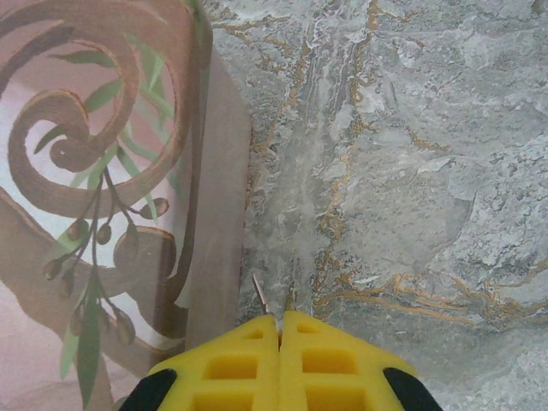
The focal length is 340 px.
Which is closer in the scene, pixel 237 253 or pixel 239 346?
pixel 239 346

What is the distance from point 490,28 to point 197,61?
5.56 inches

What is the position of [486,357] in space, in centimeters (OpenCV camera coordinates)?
(8.8, 6.3, 13.8)

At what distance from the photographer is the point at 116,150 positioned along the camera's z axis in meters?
0.072

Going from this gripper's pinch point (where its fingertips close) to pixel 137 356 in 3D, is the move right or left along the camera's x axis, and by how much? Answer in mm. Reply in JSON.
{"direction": "left", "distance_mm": 30}

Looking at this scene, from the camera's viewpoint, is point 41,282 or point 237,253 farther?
point 237,253

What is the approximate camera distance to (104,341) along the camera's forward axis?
0.069 m

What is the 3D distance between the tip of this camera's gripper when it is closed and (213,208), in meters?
0.040

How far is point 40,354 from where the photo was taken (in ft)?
0.225

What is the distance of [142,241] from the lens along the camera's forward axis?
7.0cm

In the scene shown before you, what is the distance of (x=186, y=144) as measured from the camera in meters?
0.075

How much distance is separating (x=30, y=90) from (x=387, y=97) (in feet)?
0.436

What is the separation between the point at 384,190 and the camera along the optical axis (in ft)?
0.485

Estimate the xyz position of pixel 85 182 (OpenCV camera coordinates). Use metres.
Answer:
(-0.040, -0.005, 0.071)

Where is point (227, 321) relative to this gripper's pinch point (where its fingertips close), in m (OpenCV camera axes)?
(-0.019, 0.009, 0.034)

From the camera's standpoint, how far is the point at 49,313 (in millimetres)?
69

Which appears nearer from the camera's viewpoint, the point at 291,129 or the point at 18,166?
the point at 18,166

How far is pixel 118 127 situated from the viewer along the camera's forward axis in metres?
0.072

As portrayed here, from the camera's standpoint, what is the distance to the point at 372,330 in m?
0.144

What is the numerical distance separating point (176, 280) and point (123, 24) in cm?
5.9

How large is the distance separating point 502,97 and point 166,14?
143 millimetres

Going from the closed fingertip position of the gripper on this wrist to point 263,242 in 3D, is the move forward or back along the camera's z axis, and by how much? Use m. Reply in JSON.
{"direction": "forward", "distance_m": 0.059}

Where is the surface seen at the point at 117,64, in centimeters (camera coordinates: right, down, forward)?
(-3.5, -3.1, 7.3)

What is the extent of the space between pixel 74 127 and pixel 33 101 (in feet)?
0.037

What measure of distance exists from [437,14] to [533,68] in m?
0.048
